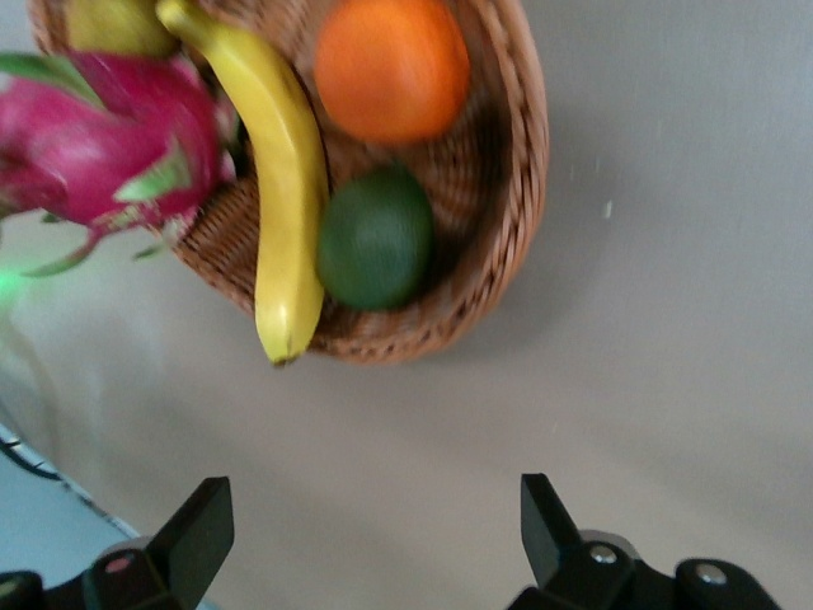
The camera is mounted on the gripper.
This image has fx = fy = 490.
If you number the objects in this photo along a horizontal line so that the green fruit seen at (376, 239) gets a smaller number than the dragon fruit seen at (109, 121), do you start counting from the left or right?
=> right
If you crop this photo a little at a time from the top edge, which of the orange seen at (391, 67) or the green fruit seen at (376, 239) gets cut off first?
=> the orange
If the gripper were lined up over the dragon fruit seen at (109, 121) but meant to reach the green fruit seen at (376, 239), which way should it shift in the image, left or right?
=> right
If the photo is trimmed a little at a time from the top, which of the green fruit seen at (376, 239) or the orange seen at (391, 67) gets cut off first?
=> the orange
